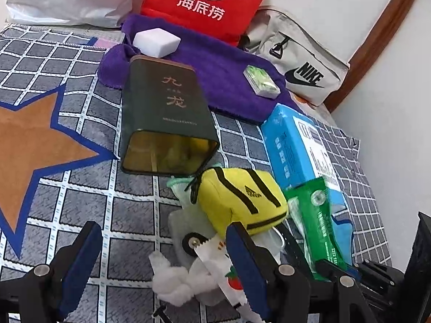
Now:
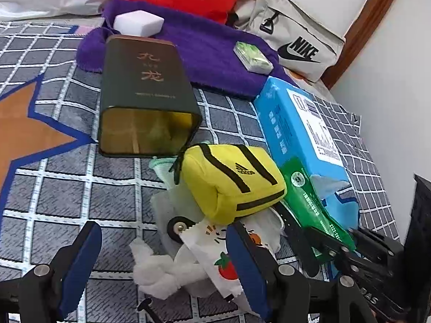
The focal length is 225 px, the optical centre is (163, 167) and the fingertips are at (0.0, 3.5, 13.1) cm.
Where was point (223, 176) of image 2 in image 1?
[236, 199]
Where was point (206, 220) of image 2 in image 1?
[218, 237]
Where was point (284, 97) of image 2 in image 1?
[290, 125]
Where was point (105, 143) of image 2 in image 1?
[126, 160]
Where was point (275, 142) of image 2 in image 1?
[279, 166]
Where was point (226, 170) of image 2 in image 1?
[238, 193]
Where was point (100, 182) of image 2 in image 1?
[121, 197]
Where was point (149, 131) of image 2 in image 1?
[167, 152]
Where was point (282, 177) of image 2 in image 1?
[285, 200]
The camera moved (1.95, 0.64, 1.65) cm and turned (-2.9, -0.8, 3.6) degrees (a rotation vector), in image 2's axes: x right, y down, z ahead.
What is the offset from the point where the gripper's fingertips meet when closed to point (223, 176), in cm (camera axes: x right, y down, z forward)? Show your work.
In image 1: (236, 199)
Lens distortion: small
Corrected for the turn = (236, 199) rotated by (2.9, 0.8, -3.6) degrees = (241, 183)
Disparity in x = 241 - 223 = 18 px
Pixels from centre = 241 - 163 = 78 px
Depth = (focal length · move right - pixels from centre · move ahead) / disparity = (225 · 1.95 - 78 · 1.65) / 18 = (438.75 - 128.7) / 18 = 310.05 / 18 = 17.2 cm
Right of the camera = (x - centre x) · depth / focal length = (223 - 163) · 17.2 / 225 = 4.6 cm
Down from the camera = (y - centre y) · depth / focal length = (176 - 167) · 17.2 / 225 = 0.7 cm
From the fingertips = (right, down, depth) - fingertips = (4.6, 0.7, 17.2) - (0.0, 3.5, 13.1) = (4.6, -2.8, 4.1) cm
Between the fingers? no
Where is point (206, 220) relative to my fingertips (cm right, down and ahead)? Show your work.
In image 1: (218, 237)
Lens distortion: too large to triangulate
Estimated depth ≈ 16.4 cm
Right of the camera ≈ 3.2 cm
Down from the camera ≈ 4.0 cm
From the fingertips = (right, down, depth) - fingertips = (3.2, 4.0, 16.4) - (0.0, 3.5, 13.1) = (3.2, 0.5, 3.3) cm
Between the fingers? no
